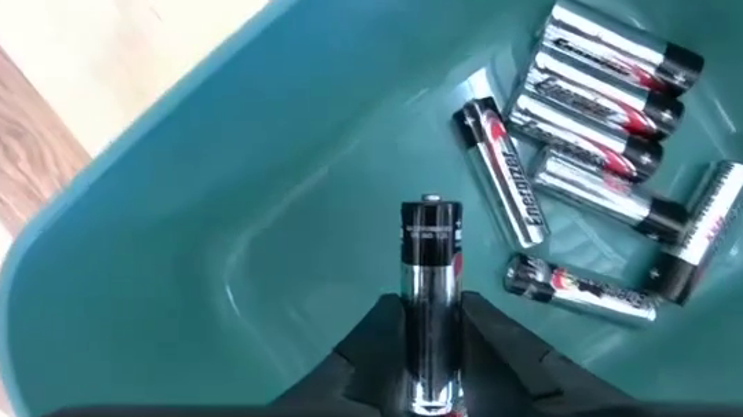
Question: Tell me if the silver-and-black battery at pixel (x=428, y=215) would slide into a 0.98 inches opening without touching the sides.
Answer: Yes

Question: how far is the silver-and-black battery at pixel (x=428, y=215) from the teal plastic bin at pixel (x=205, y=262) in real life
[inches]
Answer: About 3.7 inches

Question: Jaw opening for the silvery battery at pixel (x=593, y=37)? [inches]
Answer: About 0.6 inches

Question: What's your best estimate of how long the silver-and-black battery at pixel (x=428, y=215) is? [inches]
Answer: About 1.9 inches

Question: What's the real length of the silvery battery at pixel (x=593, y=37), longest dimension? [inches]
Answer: About 1.9 inches

